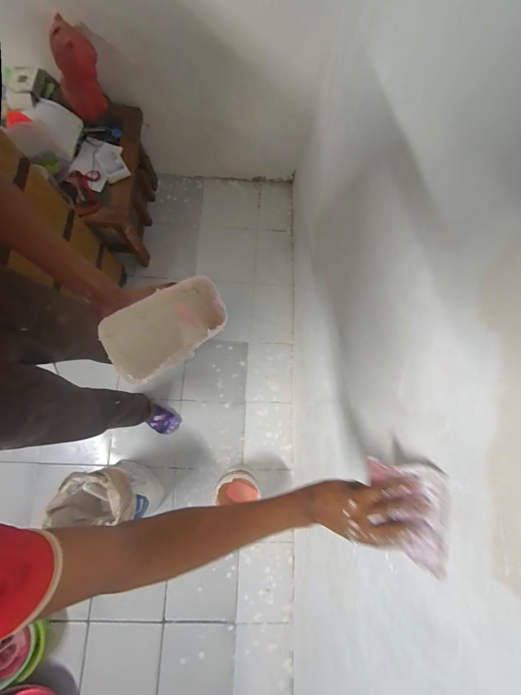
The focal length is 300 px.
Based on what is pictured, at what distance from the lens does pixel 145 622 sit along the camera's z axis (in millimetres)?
1235

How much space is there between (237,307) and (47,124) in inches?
38.17

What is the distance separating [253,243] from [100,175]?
0.702 metres

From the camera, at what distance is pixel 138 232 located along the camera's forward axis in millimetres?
1311

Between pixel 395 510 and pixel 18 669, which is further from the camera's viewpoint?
pixel 18 669

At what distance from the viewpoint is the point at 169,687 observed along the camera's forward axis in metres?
1.181

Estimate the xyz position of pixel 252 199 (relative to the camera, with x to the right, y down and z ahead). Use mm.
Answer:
(-40, -749, 1526)

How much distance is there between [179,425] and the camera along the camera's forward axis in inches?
53.56

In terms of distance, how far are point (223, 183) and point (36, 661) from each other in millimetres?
2042

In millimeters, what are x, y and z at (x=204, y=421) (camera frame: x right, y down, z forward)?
(-249, 328, 1364)

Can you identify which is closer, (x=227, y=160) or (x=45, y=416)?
(x=45, y=416)

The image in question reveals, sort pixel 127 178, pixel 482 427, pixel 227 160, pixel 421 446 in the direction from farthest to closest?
pixel 227 160, pixel 127 178, pixel 421 446, pixel 482 427

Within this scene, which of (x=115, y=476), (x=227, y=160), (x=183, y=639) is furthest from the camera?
(x=227, y=160)

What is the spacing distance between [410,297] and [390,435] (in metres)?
0.228

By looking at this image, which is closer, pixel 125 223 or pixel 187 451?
pixel 125 223

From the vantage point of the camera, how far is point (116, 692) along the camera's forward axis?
117.3 cm

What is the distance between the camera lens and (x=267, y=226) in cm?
151.9

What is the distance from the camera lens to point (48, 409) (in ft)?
2.292

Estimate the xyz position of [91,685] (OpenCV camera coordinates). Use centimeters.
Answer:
(-63.2, 126.0, 116.6)

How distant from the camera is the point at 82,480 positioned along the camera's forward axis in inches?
37.71

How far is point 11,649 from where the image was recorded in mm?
1097

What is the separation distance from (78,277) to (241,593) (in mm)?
1402

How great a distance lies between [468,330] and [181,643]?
5.134 feet
